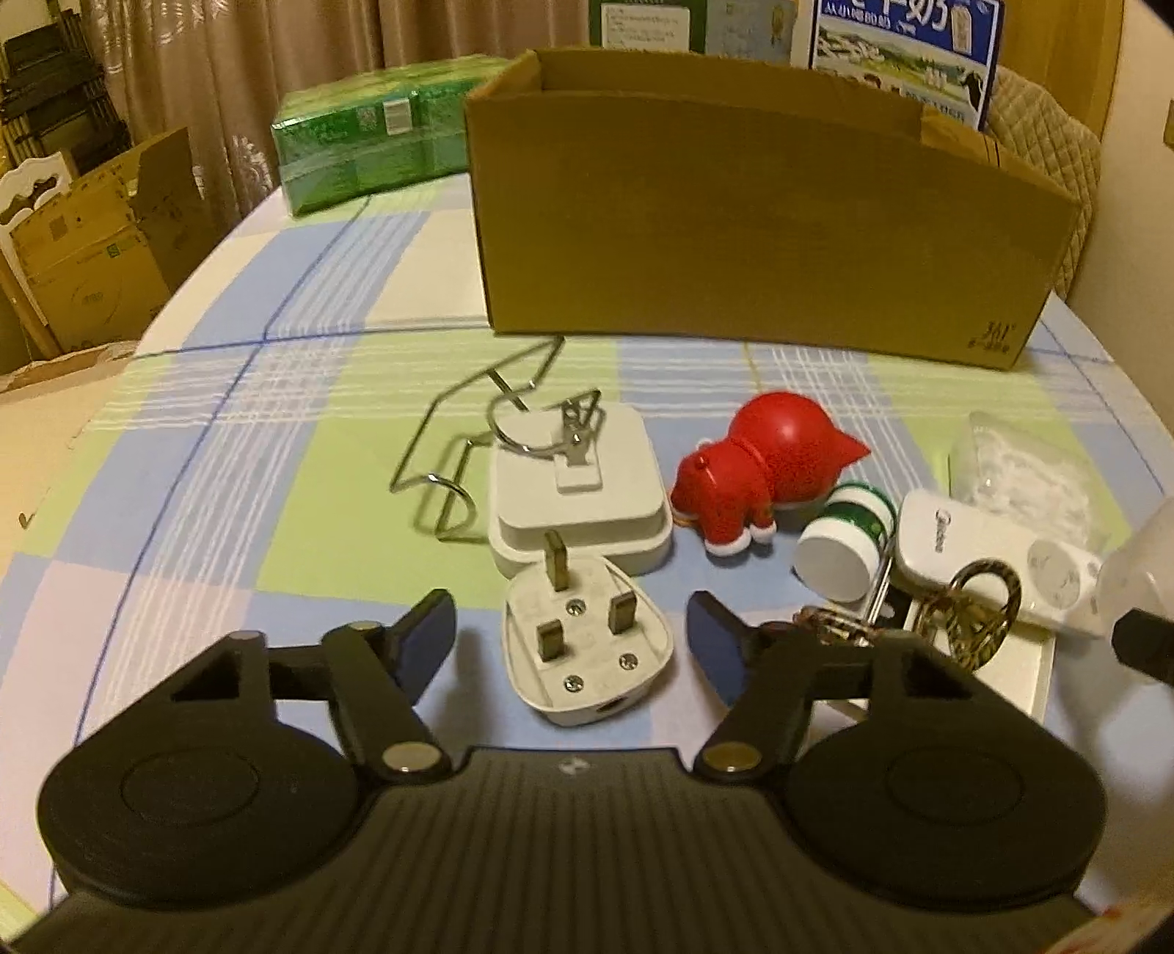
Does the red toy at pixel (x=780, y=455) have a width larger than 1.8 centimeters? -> yes
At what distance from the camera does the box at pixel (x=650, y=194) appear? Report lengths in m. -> 0.220 meters
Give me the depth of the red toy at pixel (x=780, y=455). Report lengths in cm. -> 18.2 centimeters
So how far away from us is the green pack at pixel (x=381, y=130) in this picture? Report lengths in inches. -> 15.5 inches
